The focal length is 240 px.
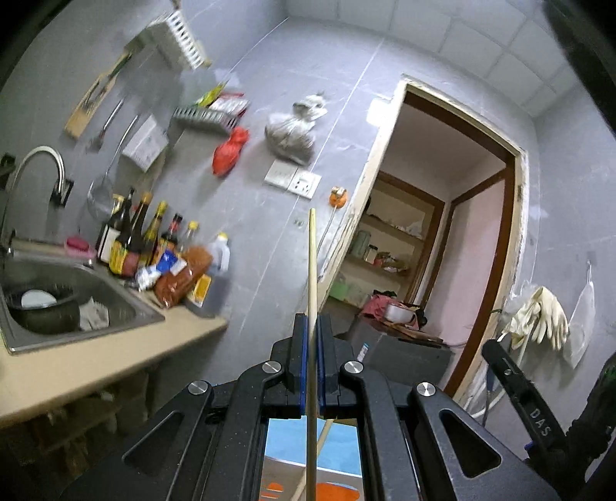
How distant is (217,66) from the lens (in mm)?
710

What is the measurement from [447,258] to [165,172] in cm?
191.8

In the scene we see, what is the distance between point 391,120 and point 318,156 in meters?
0.34

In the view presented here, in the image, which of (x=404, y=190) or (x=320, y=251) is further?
(x=404, y=190)

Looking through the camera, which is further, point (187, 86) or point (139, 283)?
point (187, 86)

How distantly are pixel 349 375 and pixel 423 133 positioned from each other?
1.95 metres

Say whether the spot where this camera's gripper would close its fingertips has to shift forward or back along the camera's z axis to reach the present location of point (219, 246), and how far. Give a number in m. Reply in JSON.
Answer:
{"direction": "forward", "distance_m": 0.533}

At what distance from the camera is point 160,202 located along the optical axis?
0.70 metres

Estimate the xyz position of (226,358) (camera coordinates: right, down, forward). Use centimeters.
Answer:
(-27.6, 32.4, 70.4)

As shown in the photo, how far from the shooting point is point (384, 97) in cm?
76.7

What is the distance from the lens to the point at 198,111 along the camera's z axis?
65.9cm

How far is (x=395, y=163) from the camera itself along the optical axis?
1.99m

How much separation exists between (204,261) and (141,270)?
219 millimetres

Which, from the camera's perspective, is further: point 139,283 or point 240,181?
point 240,181

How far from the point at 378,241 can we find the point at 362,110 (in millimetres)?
1443

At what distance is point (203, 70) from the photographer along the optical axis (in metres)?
0.66

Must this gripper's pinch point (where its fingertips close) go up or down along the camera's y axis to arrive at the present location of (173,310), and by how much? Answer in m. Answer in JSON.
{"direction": "down", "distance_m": 0.104}

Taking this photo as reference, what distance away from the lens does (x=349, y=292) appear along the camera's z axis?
2.01 m

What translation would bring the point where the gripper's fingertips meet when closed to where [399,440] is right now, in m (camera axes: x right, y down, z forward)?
(0.023, 0.010, -0.087)

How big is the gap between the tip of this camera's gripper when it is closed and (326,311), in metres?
1.90

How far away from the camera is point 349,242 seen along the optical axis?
756 millimetres

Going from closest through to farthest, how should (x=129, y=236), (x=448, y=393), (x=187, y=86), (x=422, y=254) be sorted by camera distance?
1. (x=129, y=236)
2. (x=187, y=86)
3. (x=448, y=393)
4. (x=422, y=254)

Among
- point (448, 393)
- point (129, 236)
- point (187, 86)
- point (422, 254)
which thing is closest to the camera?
point (129, 236)

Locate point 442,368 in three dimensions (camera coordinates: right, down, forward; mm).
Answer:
(738, 598, 1059)

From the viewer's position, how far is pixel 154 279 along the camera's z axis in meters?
0.58

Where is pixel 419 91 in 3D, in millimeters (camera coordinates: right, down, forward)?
(507, -779, 797)

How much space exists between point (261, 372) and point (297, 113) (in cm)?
81.3
